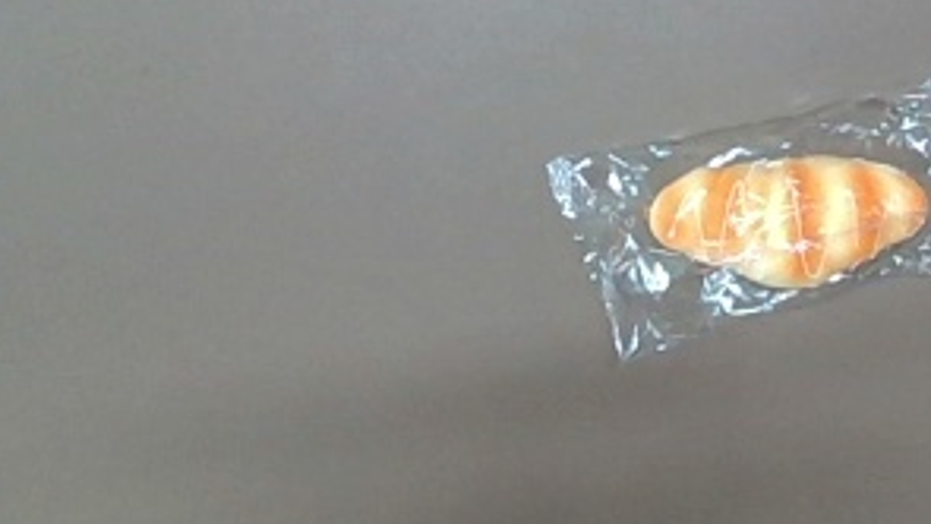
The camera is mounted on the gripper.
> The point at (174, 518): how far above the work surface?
0.0 cm
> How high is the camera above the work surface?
60.0 cm
